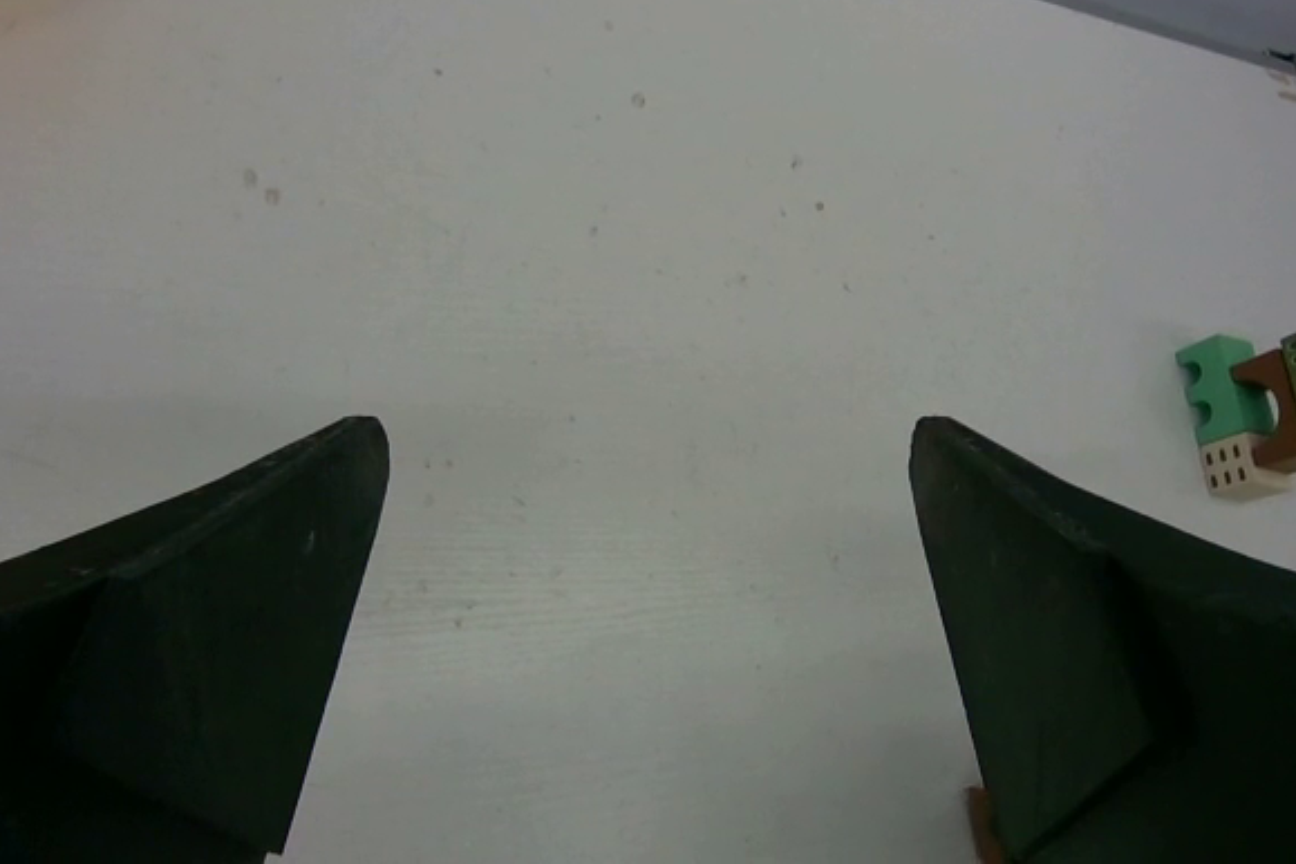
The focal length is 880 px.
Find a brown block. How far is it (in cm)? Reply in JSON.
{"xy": [1288, 451], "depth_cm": 47.1}
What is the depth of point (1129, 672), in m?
0.08
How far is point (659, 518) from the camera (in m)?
0.36
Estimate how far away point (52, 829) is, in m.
0.07
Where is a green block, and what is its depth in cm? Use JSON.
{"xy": [1227, 406], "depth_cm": 49.9}
